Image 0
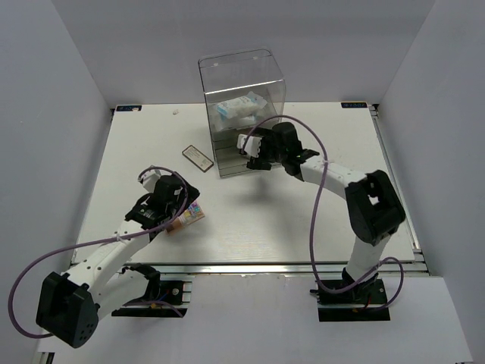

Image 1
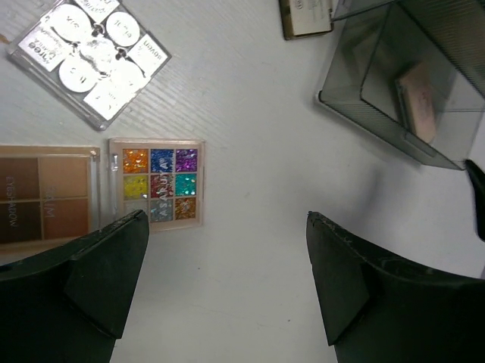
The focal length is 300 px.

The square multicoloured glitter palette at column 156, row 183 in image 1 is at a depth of 0.222 meters.
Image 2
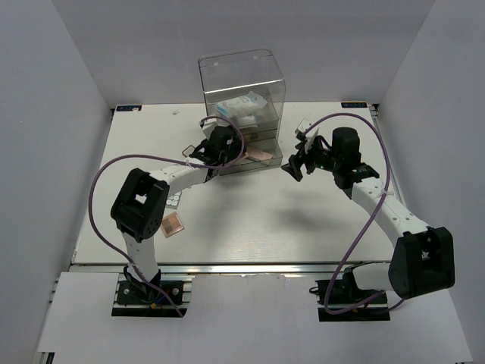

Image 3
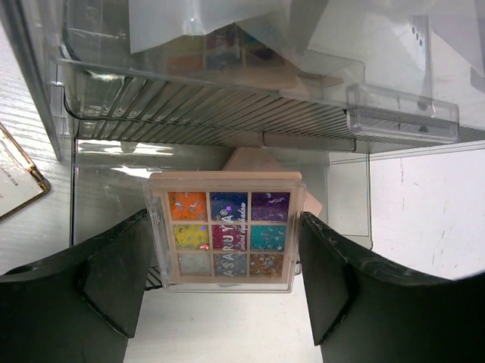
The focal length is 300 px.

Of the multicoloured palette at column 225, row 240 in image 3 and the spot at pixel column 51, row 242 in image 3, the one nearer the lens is the multicoloured palette at column 225, row 240 in image 3.
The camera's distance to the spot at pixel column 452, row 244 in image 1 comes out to 0.528 meters.
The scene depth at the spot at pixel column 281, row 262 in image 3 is 0.149 meters.
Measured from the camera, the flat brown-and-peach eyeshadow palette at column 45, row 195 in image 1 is 0.184 meters away.
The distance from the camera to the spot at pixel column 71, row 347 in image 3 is 0.077 meters.
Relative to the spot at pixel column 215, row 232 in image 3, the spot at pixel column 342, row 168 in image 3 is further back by 0.189 meters.
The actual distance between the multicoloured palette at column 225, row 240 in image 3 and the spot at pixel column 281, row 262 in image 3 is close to 0.031 meters.
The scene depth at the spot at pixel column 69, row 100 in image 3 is 0.086 meters.
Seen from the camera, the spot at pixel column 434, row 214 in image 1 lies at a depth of 0.471 meters.
